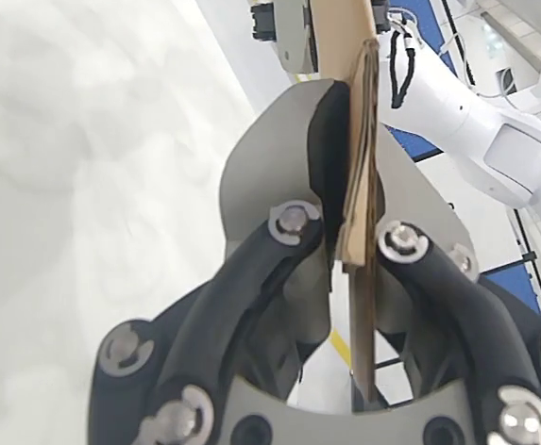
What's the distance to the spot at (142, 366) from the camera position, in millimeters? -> around 80 millimeters
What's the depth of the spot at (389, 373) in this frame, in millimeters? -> around 2602 millimeters
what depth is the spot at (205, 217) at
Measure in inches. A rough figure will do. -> around 19 inches
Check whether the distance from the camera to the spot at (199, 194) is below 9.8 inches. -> no
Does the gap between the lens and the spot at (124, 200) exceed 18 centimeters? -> yes
